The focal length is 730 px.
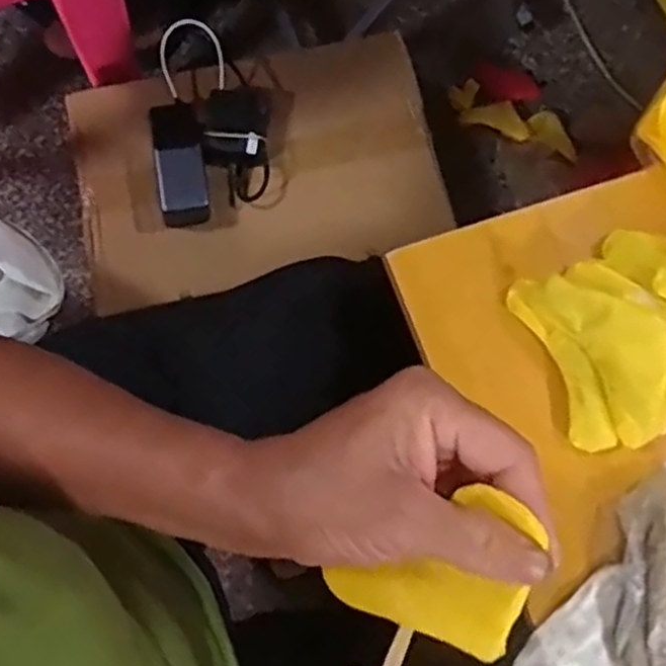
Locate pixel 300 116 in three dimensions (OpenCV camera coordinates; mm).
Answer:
(-42, -273, 899)

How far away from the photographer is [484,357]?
483 mm

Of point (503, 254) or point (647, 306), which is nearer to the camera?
point (647, 306)

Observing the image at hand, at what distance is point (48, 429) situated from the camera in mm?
311

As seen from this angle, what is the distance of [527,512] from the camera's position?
0.28 meters

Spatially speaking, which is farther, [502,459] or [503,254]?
[503,254]

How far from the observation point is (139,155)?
0.81m

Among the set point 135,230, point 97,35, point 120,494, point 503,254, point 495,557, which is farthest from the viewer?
point 97,35

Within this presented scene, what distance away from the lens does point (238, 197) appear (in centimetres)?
82.1

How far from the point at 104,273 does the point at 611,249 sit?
51.1 centimetres

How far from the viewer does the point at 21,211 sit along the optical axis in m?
0.98

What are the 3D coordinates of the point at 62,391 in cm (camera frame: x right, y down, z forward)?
(-12.3, 2.6, 32.7)

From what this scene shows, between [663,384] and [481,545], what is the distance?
9.76 inches

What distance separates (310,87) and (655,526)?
2.156 feet

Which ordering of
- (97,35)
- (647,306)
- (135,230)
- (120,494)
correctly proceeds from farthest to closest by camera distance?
1. (97,35)
2. (135,230)
3. (647,306)
4. (120,494)

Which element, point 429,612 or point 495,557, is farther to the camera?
point 429,612

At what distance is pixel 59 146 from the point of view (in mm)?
1018

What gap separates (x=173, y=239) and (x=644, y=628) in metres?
0.56

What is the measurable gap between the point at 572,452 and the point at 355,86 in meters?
0.61

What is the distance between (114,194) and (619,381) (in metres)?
0.57

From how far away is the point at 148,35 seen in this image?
0.98m

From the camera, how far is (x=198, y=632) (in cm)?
41.2

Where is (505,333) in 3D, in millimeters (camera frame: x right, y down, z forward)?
(110, -2, 496)
